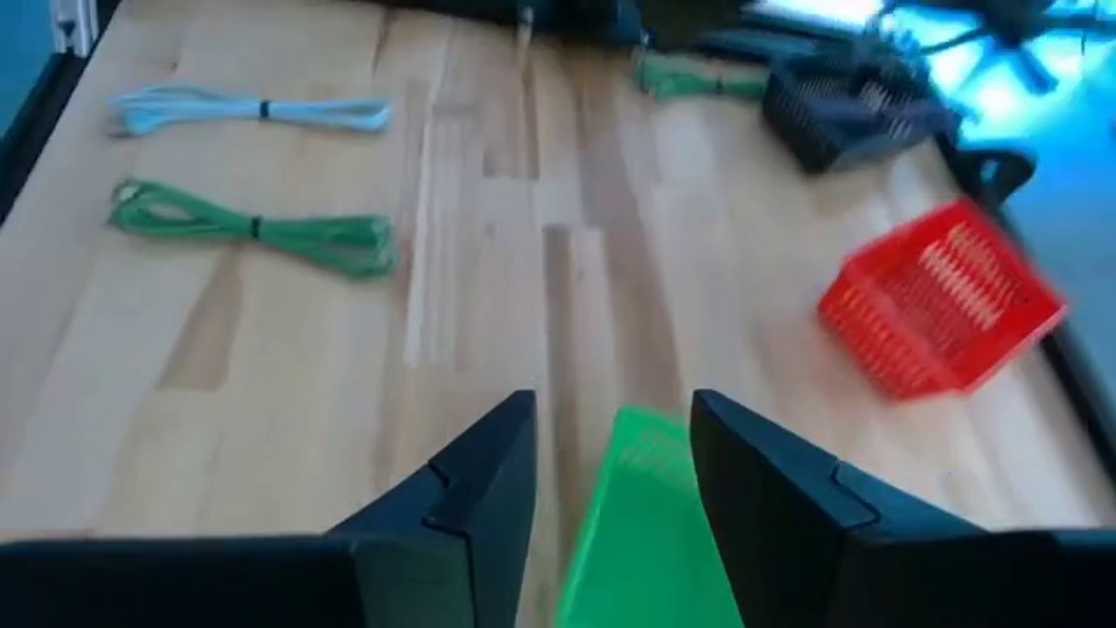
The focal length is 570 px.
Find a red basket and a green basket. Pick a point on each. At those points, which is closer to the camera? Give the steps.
Red basket: pixel (939, 304), depth ≈ 45.3 cm
Green basket: pixel (646, 581), depth ≈ 30.1 cm
Compare the depths: 30.1 < 45.3
Closer: green basket
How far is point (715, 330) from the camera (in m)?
0.395
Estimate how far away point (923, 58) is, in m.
0.573
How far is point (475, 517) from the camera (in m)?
0.061
